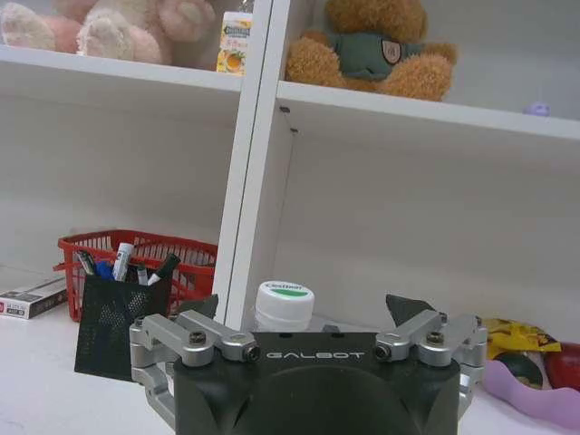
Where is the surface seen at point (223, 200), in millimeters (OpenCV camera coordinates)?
(-112, -34, 632)

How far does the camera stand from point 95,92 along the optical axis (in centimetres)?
50.8

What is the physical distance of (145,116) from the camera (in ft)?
2.082

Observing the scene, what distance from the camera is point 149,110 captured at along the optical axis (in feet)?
1.872

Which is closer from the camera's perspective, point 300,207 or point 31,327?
point 31,327

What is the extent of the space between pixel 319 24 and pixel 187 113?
267mm

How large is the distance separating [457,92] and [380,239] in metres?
0.275

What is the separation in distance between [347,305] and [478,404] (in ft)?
0.781

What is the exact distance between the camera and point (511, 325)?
520 mm

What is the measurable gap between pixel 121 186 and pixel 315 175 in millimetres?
355

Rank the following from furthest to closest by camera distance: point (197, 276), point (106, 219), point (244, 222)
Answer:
point (106, 219)
point (197, 276)
point (244, 222)

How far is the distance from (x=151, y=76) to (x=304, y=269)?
389mm

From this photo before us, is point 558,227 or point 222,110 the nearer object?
point 222,110

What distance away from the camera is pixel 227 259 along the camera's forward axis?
0.394 meters

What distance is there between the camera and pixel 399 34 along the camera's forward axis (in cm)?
50.8

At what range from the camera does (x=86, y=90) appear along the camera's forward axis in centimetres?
49.5

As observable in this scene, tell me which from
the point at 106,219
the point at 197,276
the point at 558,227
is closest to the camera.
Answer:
the point at 197,276

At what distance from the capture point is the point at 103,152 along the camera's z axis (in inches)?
25.53

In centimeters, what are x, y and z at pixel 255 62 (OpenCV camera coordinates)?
(-3.3, -16.8, 37.7)

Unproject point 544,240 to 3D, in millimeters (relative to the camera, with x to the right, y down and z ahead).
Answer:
(424, 34, 580)

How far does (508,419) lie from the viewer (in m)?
0.430

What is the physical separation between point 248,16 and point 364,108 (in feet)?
0.574

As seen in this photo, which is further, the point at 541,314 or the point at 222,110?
the point at 541,314
